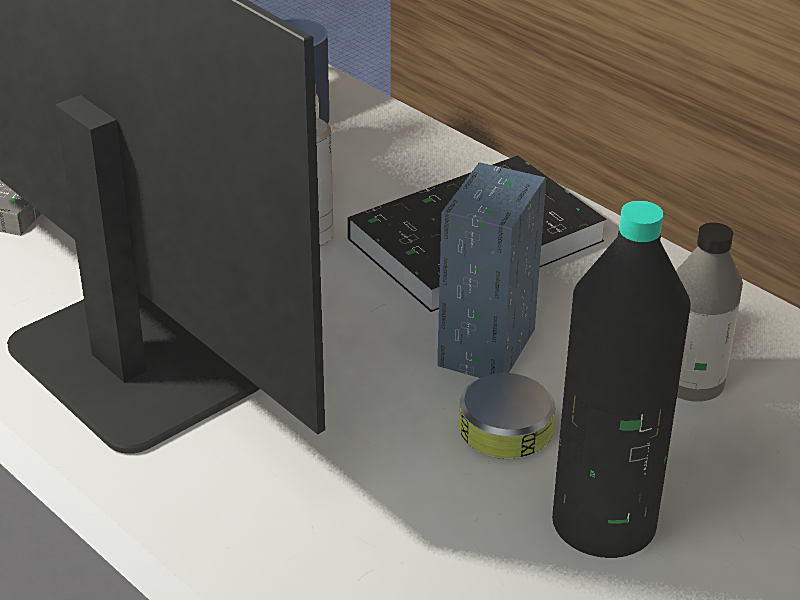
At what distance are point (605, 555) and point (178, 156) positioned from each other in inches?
18.65

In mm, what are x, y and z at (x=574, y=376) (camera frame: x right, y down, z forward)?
(134, 59, 1162)

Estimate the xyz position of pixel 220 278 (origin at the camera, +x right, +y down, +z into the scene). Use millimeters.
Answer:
(-146, -17, 1229)

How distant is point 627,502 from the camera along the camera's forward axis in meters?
1.208

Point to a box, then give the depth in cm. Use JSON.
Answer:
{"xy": [489, 270], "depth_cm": 135.0}

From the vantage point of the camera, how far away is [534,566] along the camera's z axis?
123.7 centimetres

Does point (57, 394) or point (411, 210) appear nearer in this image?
point (57, 394)

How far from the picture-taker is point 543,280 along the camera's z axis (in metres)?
1.553

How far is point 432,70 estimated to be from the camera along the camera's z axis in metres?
2.076

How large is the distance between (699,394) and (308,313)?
436 mm

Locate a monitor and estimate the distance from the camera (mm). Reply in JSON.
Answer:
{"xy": [168, 207], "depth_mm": 1249}

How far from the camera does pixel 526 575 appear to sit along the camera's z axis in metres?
1.229

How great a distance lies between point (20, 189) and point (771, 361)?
29.31 inches

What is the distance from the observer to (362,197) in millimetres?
1675

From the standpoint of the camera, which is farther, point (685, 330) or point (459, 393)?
point (459, 393)

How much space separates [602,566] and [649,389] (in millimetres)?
181

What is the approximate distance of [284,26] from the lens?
3.329 ft

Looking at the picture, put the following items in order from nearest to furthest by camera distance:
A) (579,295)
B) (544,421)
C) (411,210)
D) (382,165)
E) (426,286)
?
(579,295)
(544,421)
(426,286)
(411,210)
(382,165)

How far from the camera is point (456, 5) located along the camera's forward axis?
198.5cm
